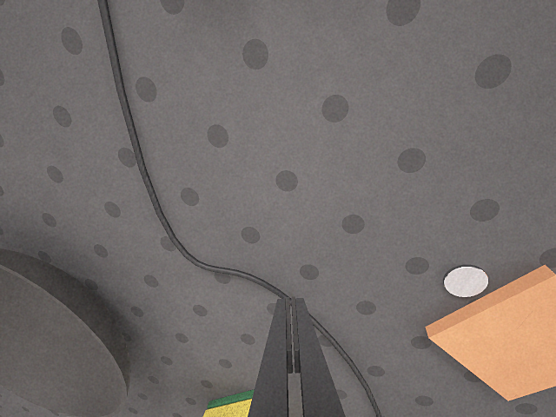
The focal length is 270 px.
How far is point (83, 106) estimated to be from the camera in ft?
0.43

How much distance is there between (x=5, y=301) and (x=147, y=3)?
254 mm

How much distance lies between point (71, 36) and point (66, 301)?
13.3 cm

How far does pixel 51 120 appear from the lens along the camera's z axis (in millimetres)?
140

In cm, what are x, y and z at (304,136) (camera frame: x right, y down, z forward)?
(1.1, -3.1, 11.6)

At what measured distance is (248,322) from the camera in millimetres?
176

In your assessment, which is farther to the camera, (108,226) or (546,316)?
(108,226)

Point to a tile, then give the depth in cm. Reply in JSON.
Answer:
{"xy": [506, 335], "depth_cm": 12.9}

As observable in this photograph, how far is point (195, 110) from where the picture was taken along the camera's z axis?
0.397ft

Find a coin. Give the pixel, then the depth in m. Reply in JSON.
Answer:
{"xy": [466, 281], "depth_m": 0.127}

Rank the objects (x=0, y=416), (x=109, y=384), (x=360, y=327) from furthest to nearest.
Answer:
1. (x=0, y=416)
2. (x=109, y=384)
3. (x=360, y=327)

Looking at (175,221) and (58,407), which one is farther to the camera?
(58,407)

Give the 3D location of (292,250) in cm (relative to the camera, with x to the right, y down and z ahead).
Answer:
(0.8, 2.2, 14.3)

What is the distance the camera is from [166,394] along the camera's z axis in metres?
0.24

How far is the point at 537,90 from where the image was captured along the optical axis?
0.09 meters

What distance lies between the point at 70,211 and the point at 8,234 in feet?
0.22

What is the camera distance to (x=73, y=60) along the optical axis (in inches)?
4.85

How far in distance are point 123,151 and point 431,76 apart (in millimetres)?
141

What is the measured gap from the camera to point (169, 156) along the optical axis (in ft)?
0.44
